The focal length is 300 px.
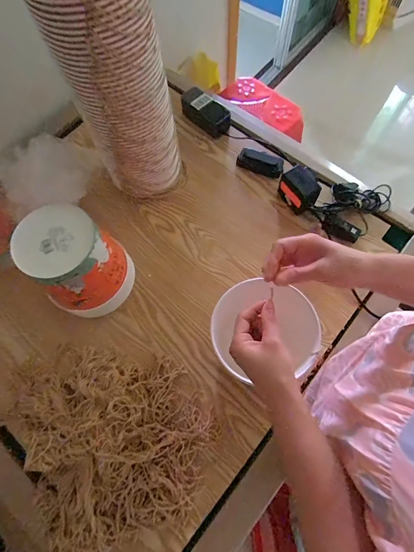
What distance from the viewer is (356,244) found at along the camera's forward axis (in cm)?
64.3

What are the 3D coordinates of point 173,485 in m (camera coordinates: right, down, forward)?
(-0.053, 0.333, 0.481)

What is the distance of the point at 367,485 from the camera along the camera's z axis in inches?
10.92

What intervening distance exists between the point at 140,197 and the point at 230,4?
1.009 meters

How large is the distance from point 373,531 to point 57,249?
50.5cm

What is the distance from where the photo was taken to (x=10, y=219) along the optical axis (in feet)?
2.060

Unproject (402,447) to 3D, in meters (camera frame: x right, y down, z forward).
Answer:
(0.169, 0.148, 0.262)

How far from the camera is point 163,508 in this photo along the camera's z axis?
1.535ft

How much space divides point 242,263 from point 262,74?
2.231 metres

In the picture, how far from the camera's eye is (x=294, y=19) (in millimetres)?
1770

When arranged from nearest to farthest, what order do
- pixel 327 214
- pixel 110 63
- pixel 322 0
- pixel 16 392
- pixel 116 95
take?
pixel 110 63, pixel 116 95, pixel 16 392, pixel 327 214, pixel 322 0

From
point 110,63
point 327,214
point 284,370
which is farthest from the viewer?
point 327,214

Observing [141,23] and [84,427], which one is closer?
[141,23]

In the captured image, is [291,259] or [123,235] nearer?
[291,259]

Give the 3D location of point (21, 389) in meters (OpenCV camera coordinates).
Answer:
(-0.330, 0.201, 0.537)

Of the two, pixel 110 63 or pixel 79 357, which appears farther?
pixel 79 357

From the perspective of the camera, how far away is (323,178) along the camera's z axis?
0.718 meters

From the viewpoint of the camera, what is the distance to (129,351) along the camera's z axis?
22.32 inches

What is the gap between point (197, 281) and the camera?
62.6cm

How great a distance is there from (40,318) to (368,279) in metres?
0.585

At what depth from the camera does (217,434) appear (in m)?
0.520

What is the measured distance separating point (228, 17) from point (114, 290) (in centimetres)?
123.3

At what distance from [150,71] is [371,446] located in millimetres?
560
